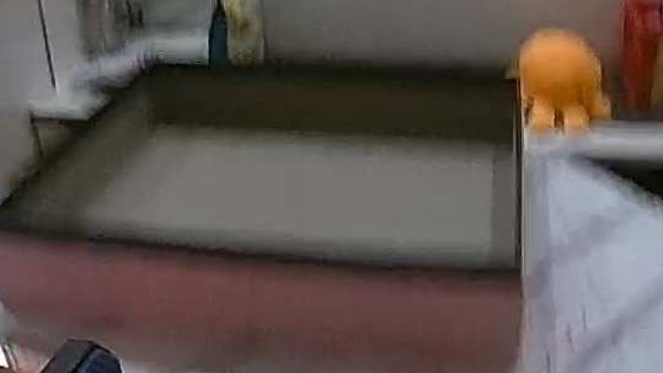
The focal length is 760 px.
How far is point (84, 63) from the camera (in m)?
1.395
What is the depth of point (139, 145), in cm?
51.8
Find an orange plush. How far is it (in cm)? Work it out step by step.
Pixel: (557, 72)
Opposite edges: (545, 30), (573, 129)
Size in pixels = sqrt((573 - 545)^2 + (129 - 30)^2) = 103 px
True size ≈ 17.3 cm
Depth = focal length * true size / size in pixels = 760 * 17.3 / 103 = 127.7 cm
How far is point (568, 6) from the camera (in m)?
1.480
